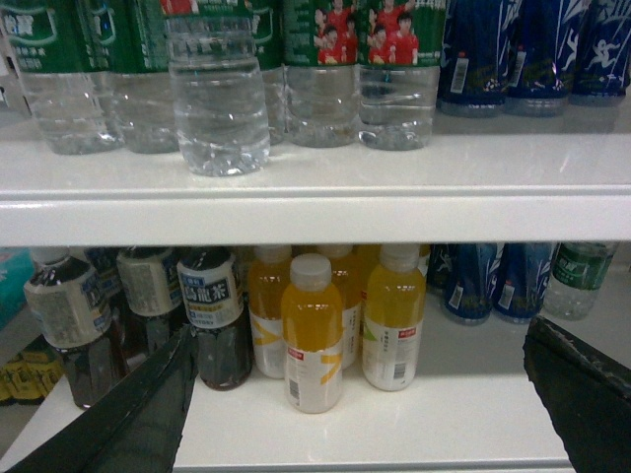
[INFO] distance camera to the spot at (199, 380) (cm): 48
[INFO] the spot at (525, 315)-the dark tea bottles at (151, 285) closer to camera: dark tea bottles at (151, 285)
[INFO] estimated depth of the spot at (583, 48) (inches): 19
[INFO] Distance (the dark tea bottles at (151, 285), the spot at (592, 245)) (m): 0.56
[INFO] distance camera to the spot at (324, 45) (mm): 286
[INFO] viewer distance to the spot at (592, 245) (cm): 53
